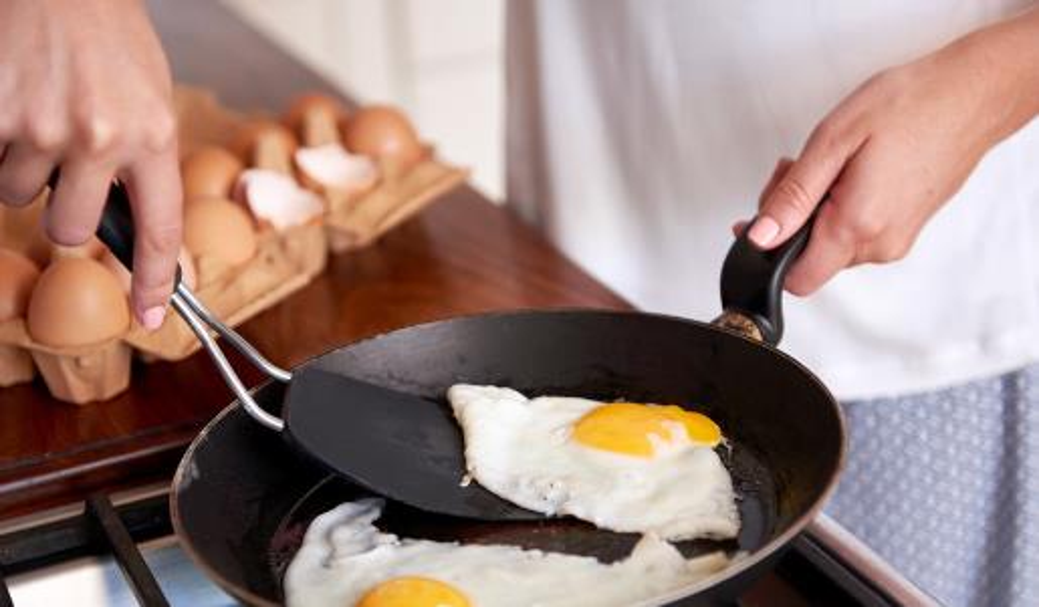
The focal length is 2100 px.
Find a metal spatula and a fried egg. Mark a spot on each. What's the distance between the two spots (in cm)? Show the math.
Metal spatula: pixel (339, 414), depth ≈ 82.0 cm
Fried egg: pixel (600, 460), depth ≈ 81.0 cm
Difference in the image plane ≈ 10.3 cm
Depth difference = 82.0 − 81.0 = 1.0 cm
Total distance = √(difference in the image plane² + depth difference²) = √(10.3² + 1.0²) = 10.3 cm
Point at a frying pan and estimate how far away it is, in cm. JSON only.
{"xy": [539, 355], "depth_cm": 87.4}
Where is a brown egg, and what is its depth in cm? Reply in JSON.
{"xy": [77, 305], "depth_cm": 89.4}
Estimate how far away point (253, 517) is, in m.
0.80
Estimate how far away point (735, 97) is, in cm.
109.4
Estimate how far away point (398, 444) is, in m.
0.83
